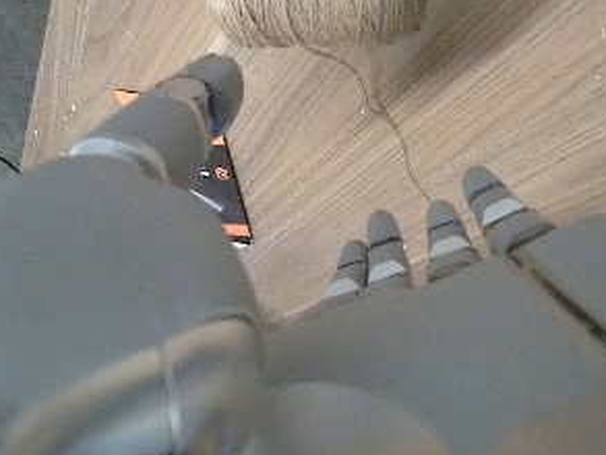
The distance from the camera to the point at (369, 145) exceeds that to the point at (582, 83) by 92 millimeters.
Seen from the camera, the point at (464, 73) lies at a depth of 294 millimeters.
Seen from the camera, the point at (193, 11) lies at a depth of 304 millimeters.
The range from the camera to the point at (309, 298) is 642 millimeters.
